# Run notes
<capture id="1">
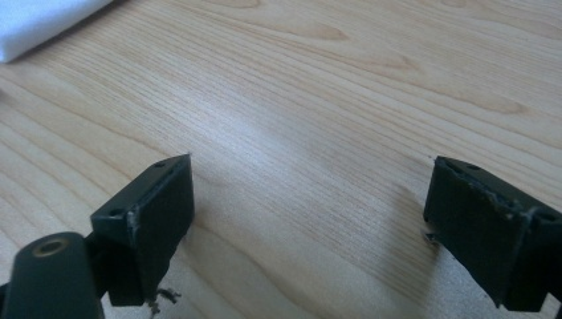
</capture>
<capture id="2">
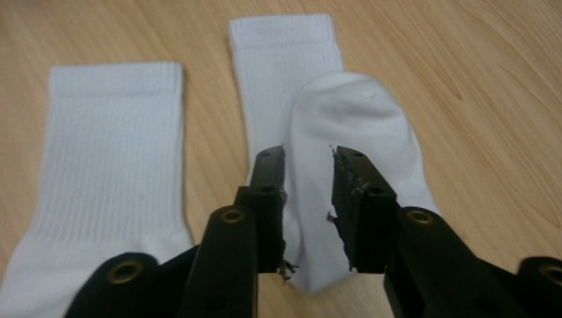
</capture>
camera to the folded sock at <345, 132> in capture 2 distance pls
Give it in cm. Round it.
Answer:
16
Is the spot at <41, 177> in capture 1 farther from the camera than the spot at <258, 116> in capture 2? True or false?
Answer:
false
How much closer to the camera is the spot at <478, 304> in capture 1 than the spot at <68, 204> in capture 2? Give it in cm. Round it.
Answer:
6
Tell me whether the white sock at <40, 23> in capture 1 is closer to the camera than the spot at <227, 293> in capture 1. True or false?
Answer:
false
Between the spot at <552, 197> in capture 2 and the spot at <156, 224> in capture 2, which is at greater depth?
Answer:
spot at <552, 197> in capture 2
